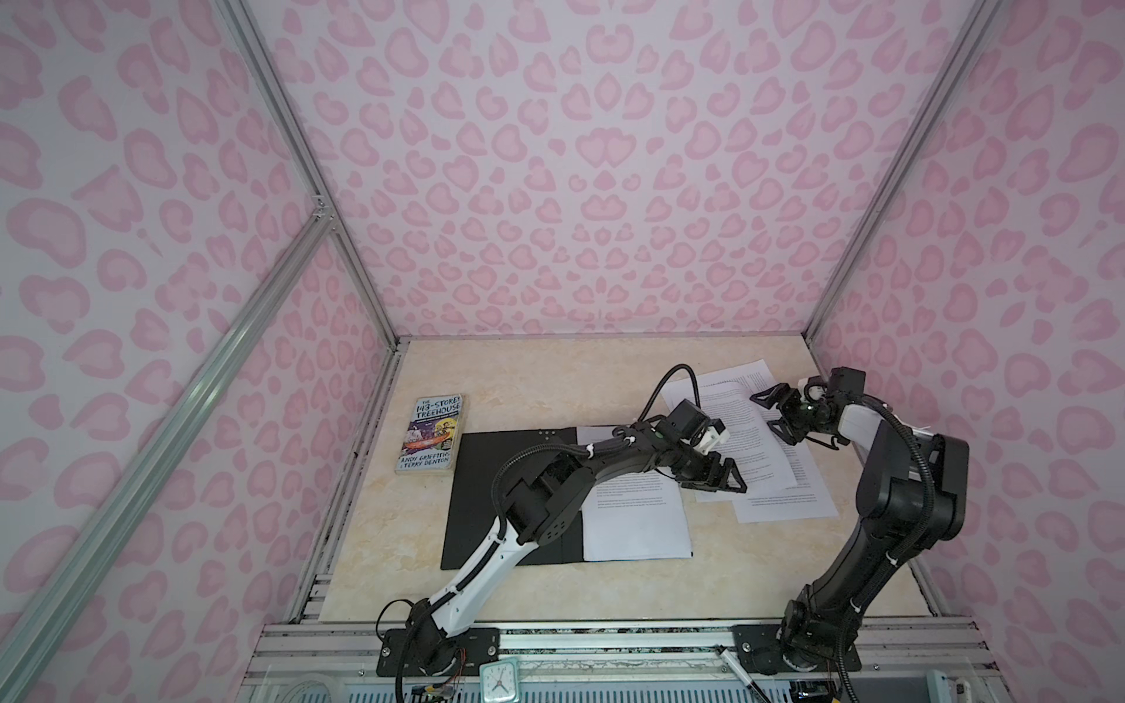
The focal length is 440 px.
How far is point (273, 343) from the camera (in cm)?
82.1
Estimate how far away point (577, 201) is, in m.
0.971
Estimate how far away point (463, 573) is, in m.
0.635
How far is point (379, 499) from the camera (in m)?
0.937
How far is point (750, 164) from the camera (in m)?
0.919
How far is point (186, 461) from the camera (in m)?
0.638
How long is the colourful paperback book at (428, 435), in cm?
20.4
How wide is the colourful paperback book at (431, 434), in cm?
13.6
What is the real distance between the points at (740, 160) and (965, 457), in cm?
67.6
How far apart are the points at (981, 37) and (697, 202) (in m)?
0.501
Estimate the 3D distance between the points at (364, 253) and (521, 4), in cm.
62.5
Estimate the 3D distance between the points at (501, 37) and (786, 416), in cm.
88.3
